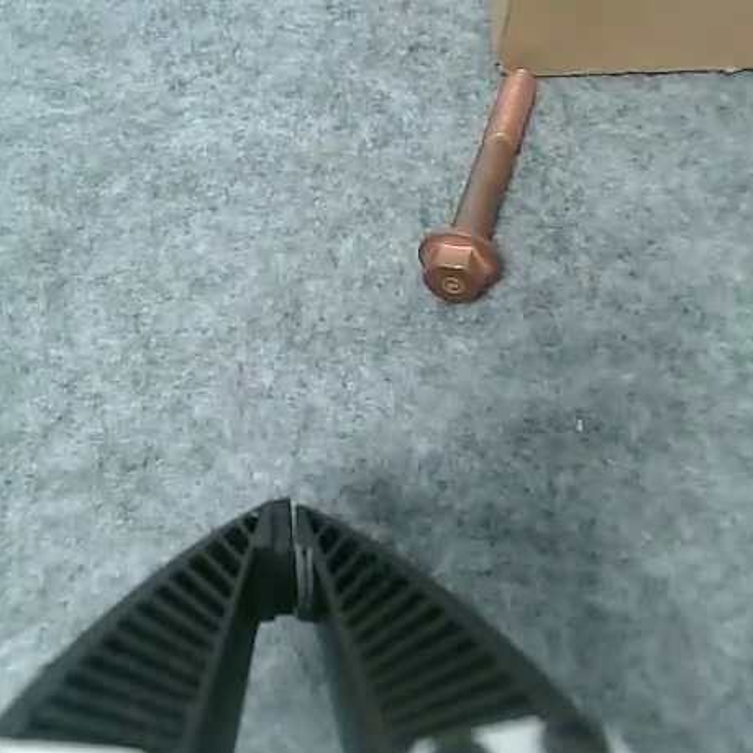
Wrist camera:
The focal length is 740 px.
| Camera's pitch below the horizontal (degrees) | 66 |
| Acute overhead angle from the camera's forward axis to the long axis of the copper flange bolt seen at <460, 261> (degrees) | 21 |
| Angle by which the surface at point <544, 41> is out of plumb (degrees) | 1 |
